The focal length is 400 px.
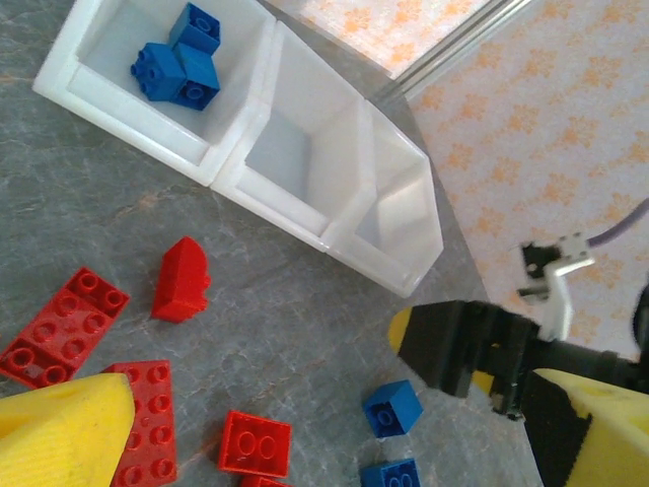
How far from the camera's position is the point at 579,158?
62.6cm

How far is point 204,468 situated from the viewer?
0.24m

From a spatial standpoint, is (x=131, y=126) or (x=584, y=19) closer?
(x=131, y=126)

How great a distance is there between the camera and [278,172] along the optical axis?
402 mm

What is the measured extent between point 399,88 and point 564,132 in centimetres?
30.6

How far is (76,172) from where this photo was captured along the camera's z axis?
25.9cm

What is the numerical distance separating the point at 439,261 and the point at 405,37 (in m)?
0.43

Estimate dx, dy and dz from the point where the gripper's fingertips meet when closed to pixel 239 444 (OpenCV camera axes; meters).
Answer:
(-0.050, 0.089, 0.151)

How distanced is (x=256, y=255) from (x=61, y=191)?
0.485 ft

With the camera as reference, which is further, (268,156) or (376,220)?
(376,220)

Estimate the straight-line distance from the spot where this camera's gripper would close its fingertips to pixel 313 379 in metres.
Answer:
0.25

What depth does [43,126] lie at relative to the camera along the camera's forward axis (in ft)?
0.84

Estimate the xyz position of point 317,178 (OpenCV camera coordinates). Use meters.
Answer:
(-0.002, -0.070, 0.419)

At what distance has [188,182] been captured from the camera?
0.32 metres

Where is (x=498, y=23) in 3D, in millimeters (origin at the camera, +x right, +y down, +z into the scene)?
(323, -398, 713)

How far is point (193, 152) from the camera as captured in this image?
28.5 cm

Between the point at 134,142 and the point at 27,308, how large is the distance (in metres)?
0.12

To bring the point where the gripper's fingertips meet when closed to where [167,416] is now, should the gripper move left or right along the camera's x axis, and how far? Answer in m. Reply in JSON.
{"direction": "left", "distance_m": 0.085}

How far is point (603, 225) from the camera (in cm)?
61.2

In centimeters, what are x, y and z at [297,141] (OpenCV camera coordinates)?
(-2.5, -11.5, 44.7)

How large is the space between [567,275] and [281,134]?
50.7 centimetres

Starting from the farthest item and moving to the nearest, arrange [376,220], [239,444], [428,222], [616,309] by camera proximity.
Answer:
[616,309] → [376,220] → [428,222] → [239,444]

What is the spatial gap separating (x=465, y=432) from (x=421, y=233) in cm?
23.3

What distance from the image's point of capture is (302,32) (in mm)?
589

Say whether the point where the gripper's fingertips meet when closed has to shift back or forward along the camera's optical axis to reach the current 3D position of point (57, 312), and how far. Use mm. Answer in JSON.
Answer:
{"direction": "forward", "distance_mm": 109}

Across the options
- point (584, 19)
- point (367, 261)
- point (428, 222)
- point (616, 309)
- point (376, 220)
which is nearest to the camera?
point (367, 261)

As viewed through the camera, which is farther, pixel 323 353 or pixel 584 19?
pixel 584 19
